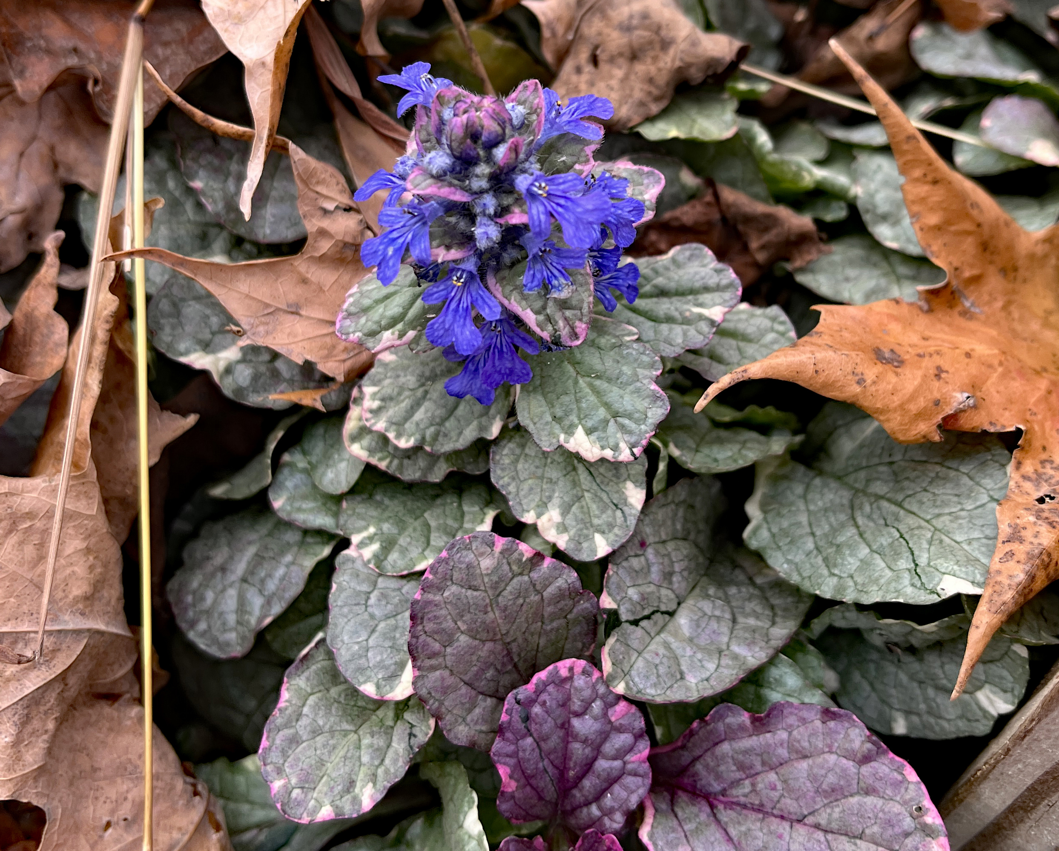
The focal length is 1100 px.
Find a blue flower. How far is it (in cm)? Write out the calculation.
Pixel: (563, 207)
Opposite edges: (515, 181), (599, 225)
Apparent span = √((599 - 515)² + (225 - 181)²) = 95 px
Actual span ≈ 1.9 cm
Distance from the camera = focal length × actual span / apparent span = 1100 × 1.9 / 95 = 22.0 cm
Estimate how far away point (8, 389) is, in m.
0.275
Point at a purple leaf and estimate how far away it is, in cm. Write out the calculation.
Pixel: (492, 630)
Opposite edges: (433, 714), (543, 555)
Apparent span = √((543 - 433)² + (714 - 555)²) = 193 px
Actual span ≈ 4.4 cm
Distance from the camera = focal length × actual span / apparent span = 1100 × 4.4 / 193 = 25.1 cm
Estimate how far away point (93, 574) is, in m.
0.275
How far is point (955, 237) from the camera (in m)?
0.284
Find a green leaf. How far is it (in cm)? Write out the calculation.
Pixel: (879, 511)
Opposite edges: (748, 515), (996, 506)
Apparent span = √((996 - 748)² + (515 - 506)²) = 248 px
Actual span ≈ 6.1 cm
Distance from the camera = focal length × actual span / apparent span = 1100 × 6.1 / 248 = 27.1 cm
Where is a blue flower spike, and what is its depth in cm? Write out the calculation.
Pixel: (503, 218)
Opposite edges: (490, 403), (519, 85)
Apparent span = √((519 - 490)² + (403 - 85)²) = 319 px
Actual span ≈ 6.7 cm
Distance from the camera = focal length × actual span / apparent span = 1100 × 6.7 / 319 = 23.1 cm
